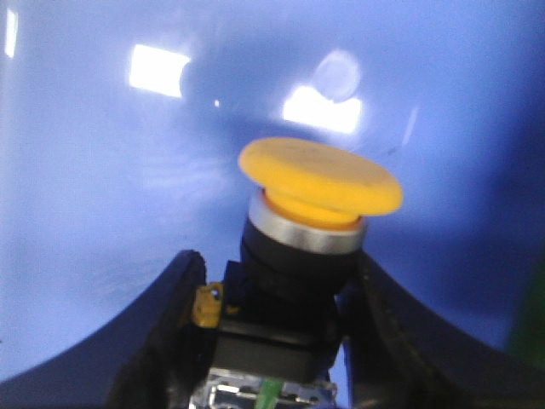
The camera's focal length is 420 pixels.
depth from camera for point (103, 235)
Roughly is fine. 16cm.
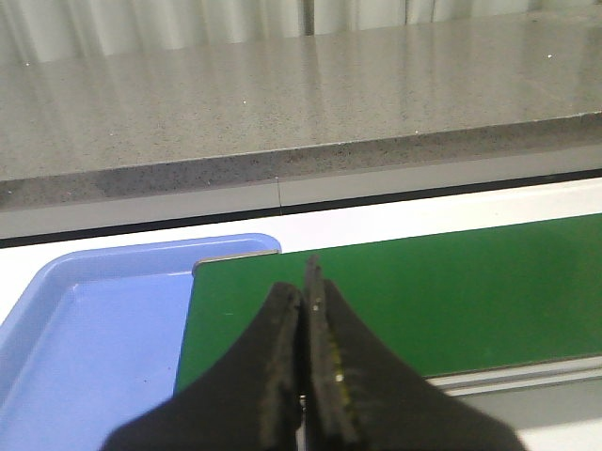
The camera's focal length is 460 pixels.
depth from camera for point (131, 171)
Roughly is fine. 56cm.
